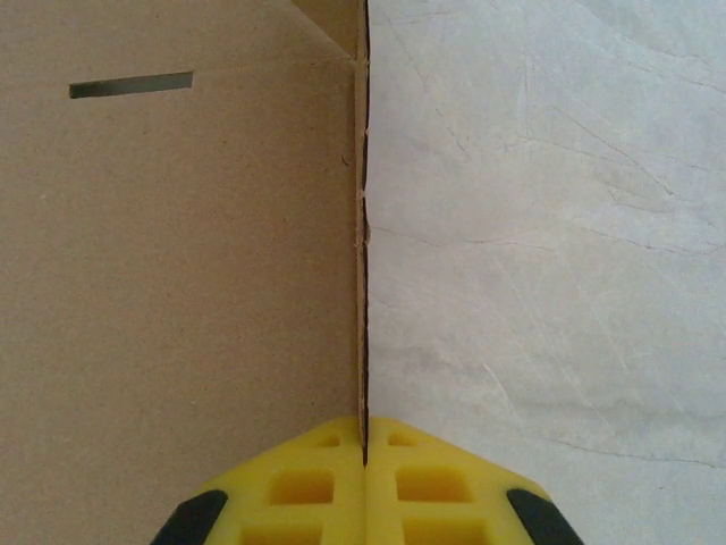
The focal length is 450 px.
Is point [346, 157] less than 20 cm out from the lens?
Yes.

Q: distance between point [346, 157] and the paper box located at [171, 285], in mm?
66 mm.

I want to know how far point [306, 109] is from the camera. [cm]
13.9 cm.

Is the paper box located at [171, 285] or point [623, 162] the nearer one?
The paper box located at [171, 285].

